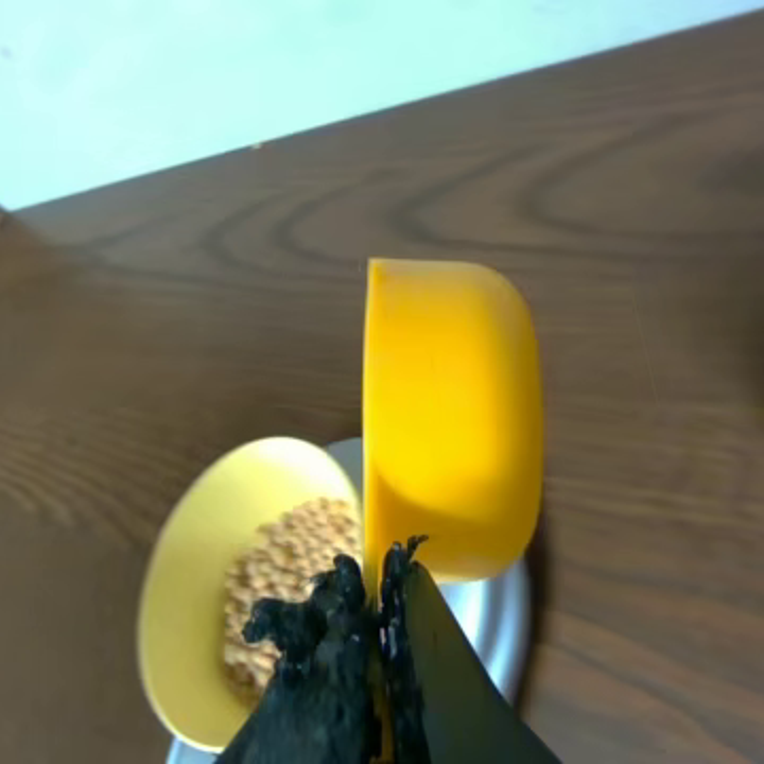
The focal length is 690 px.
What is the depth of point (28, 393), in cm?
65.2
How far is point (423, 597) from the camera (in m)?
0.08
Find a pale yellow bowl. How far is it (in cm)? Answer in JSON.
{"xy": [279, 470], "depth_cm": 30.5}
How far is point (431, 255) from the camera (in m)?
0.41
